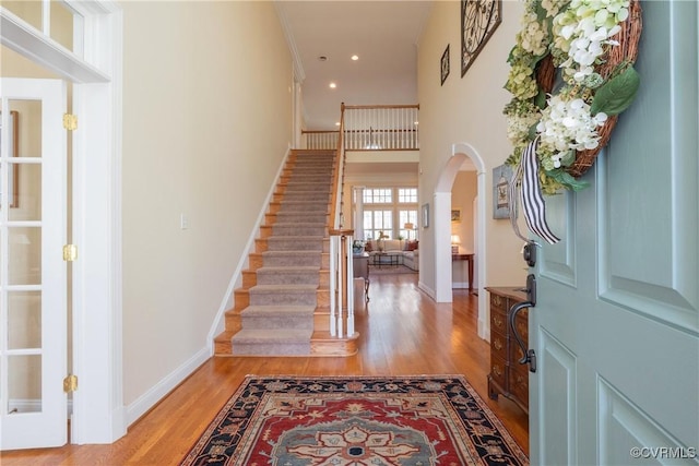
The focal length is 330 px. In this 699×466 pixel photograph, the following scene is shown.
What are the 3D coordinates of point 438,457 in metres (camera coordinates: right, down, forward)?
(0.45, 1.14, 1.67)

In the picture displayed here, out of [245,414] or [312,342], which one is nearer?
[245,414]

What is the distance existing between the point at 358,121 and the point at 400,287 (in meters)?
4.42

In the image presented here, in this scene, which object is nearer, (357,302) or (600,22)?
(600,22)

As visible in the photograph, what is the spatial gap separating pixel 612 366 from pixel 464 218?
7.96 metres

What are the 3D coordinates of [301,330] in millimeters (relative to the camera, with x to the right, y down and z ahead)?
(-473, 968, 3285)

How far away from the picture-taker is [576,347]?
877mm

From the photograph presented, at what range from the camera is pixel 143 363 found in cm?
211

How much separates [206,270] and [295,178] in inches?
128

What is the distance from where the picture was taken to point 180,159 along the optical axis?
261 cm

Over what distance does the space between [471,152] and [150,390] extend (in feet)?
12.2

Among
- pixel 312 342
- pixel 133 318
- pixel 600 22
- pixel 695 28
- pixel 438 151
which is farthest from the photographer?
pixel 438 151

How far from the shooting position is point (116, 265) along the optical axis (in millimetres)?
1859

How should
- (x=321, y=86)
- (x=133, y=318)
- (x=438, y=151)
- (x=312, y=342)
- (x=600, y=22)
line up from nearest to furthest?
(x=600, y=22)
(x=133, y=318)
(x=312, y=342)
(x=438, y=151)
(x=321, y=86)

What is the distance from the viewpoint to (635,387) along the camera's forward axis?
647mm

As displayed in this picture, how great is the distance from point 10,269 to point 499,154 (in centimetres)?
361

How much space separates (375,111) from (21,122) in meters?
8.23

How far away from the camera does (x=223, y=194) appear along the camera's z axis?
347 centimetres

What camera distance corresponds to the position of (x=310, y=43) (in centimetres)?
684

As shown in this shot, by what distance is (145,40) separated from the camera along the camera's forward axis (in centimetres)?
216

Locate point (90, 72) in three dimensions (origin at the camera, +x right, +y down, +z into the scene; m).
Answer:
(-1.37, -0.85, 1.75)

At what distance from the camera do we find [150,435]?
6.16 feet

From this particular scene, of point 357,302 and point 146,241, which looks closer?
point 146,241
